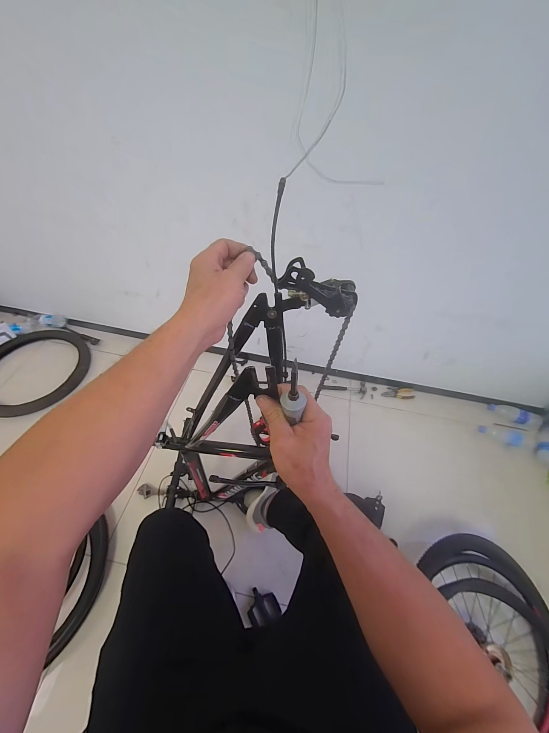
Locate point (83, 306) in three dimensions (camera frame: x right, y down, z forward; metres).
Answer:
(-0.988, -0.307, 1.417)

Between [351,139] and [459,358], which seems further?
[459,358]

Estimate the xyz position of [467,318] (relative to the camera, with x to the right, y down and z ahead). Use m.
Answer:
(0.787, -0.192, 1.102)

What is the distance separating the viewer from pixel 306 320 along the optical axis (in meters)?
1.194

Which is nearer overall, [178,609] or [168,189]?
[178,609]

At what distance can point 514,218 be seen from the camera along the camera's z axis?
3.052 ft

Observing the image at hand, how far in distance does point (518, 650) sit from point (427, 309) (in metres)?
1.135

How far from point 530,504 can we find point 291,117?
1655 mm

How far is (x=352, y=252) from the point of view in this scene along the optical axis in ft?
3.301

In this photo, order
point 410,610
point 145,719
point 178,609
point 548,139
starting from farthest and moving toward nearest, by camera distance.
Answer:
point 548,139, point 178,609, point 145,719, point 410,610

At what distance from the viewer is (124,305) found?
1353 millimetres

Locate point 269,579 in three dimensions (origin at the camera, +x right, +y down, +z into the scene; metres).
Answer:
(-0.014, 0.694, 0.869)

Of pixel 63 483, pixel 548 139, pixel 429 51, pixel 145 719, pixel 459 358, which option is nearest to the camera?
pixel 63 483

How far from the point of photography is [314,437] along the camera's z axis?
11.86 inches

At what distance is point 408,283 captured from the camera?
3.471 feet

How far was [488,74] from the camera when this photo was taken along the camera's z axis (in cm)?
75.2

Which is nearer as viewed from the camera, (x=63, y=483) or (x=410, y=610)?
(x=63, y=483)

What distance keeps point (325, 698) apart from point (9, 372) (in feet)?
5.499

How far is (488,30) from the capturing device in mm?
681

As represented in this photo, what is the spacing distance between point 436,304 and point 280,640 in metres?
1.148

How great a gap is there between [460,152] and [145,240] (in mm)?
1109

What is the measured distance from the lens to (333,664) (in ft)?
1.240

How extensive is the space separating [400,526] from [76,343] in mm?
1710
